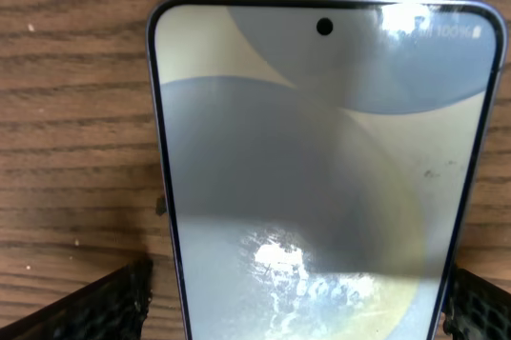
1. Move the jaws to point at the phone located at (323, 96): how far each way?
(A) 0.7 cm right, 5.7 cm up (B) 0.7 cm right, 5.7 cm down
(A)
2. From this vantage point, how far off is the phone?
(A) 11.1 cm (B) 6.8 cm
(B)
